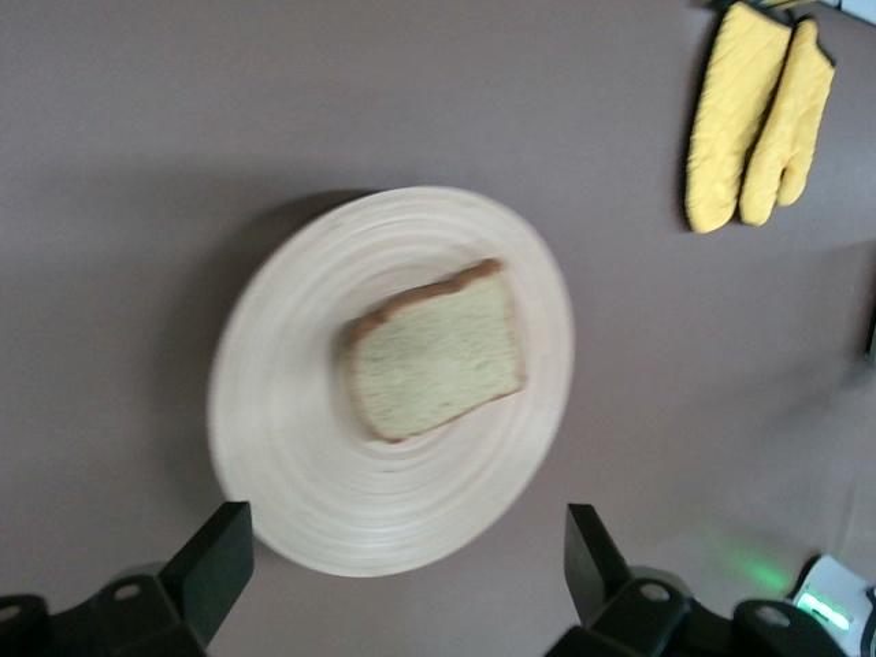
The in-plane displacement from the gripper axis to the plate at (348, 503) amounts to 2.5 inches to the left and 3.6 inches down.
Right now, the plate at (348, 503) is 10.5 inches from the gripper tips.
